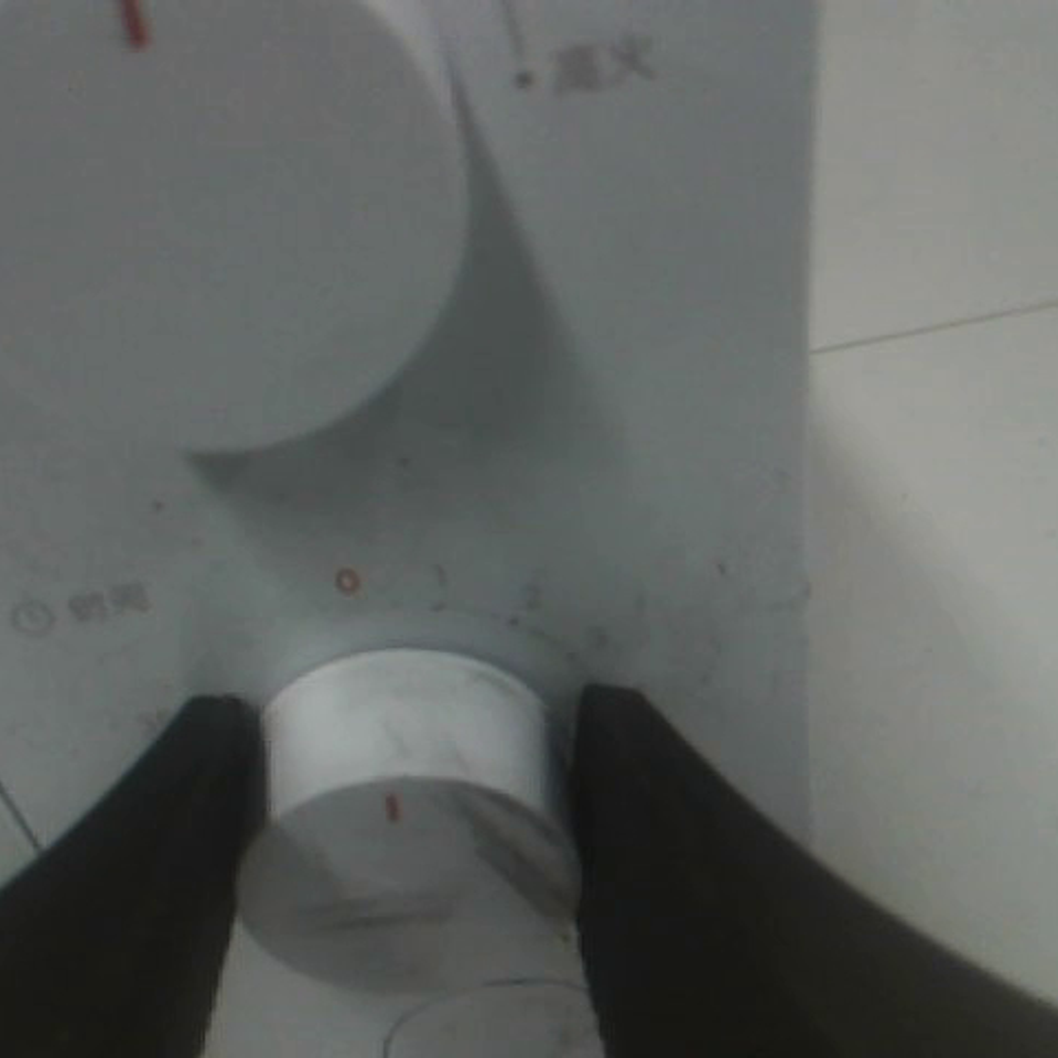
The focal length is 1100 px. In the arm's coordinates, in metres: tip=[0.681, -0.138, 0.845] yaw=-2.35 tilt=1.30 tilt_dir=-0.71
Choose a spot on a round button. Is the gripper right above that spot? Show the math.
Round button: at (195, 203)
Where the gripper would land: (404, 773)
Error right in the image ≈ 0.001 m
Error up in the image ≈ -0.008 m (measured in the arm's xy plane; from this camera angle, the point appears above the landing spot)
Image right, in the arm's axes = (cos(yaw), sin(yaw)) = (cos(-2.35), sin(-2.35)) = (-0.703, -0.711)
Image up, in the arm's axes = (-sin(yaw), cos(yaw)) = (0.711, -0.703)
Move = error right * image right + error up * image up = 0.001 * (-0.703, -0.711) + (-0.008) * (0.711, -0.703) = (-0.006, 0.005) m
Target = tip + move = (0.681, -0.138) + (-0.006, 0.005) = (0.675, -0.133) m
Distance to move = sqrt((-0.006)^2 + 0.005^2) = 0.008 m
Lined up (within 0.02 m)? 0.008 < 0.02, so yes
